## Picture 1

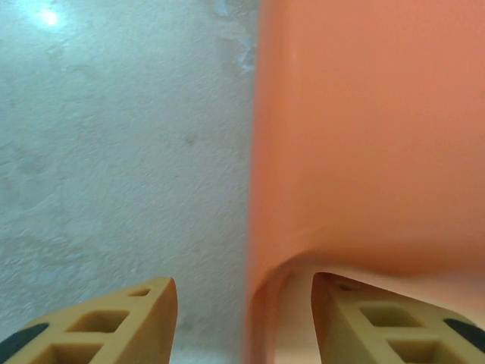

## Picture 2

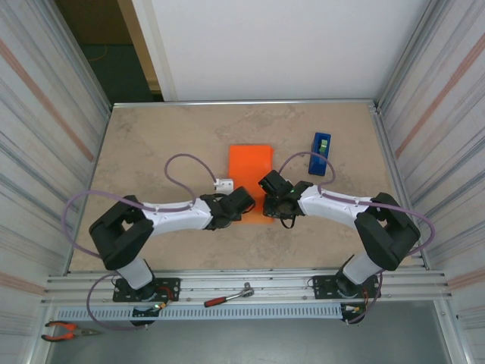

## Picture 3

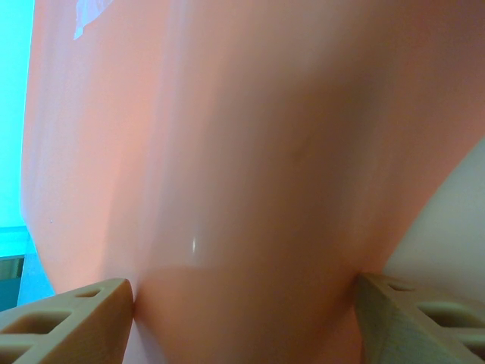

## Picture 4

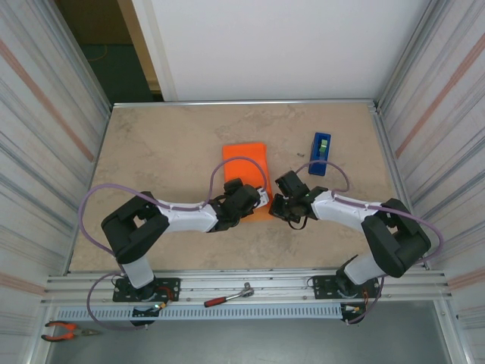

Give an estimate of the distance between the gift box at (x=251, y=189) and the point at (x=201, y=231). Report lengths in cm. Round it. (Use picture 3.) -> 2
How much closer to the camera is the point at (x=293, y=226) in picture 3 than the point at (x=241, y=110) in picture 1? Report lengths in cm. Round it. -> 6
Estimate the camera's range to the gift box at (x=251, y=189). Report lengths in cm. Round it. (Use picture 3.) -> 8
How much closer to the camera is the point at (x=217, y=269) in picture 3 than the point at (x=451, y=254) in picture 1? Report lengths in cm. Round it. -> 4
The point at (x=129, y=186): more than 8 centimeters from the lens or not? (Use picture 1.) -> yes
